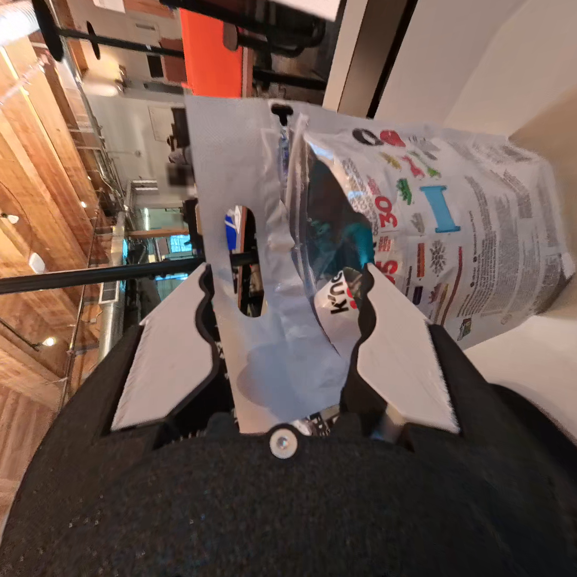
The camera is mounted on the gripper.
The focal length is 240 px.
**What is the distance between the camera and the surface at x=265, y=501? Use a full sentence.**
The range from the camera to the surface at x=265, y=501 is 0.04 meters.

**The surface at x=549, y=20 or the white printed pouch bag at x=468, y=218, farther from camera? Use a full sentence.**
For the surface at x=549, y=20 versus the white printed pouch bag at x=468, y=218, the deeper object is the surface at x=549, y=20.

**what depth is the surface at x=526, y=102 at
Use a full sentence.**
The distance from the camera to the surface at x=526, y=102 is 0.23 meters.

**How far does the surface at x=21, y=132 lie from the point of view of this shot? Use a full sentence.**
In camera coordinates, the surface at x=21, y=132 has a depth of 4.05 meters.

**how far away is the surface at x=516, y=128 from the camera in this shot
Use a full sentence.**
Looking through the camera, the surface at x=516, y=128 is about 0.24 meters away.

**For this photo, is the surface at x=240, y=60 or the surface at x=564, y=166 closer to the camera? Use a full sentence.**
Of the two, the surface at x=240, y=60 and the surface at x=564, y=166, the one nearest the camera is the surface at x=564, y=166.

